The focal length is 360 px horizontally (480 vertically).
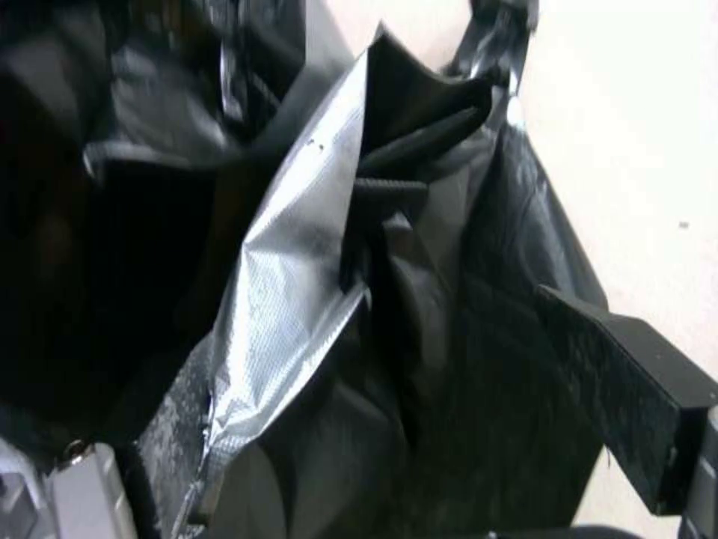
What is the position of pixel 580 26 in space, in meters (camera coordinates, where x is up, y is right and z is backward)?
(0.139, 0.165, -0.272)

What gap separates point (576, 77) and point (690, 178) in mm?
94

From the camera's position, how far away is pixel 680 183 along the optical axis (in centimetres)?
25.5

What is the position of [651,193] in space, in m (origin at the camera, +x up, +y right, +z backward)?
(0.043, 0.210, -0.261)

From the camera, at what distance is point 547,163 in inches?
11.08

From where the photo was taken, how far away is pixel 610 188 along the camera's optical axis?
269 mm

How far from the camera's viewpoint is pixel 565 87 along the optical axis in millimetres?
277

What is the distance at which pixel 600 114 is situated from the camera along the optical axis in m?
0.269

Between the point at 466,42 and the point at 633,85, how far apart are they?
0.122m

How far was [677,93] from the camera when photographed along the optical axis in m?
0.253

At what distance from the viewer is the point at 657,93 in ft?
0.843

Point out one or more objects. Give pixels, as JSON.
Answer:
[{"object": "film", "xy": [283, 299]}]

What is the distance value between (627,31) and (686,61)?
4.1 cm

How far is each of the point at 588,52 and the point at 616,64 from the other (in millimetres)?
20

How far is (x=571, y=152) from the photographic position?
0.908ft
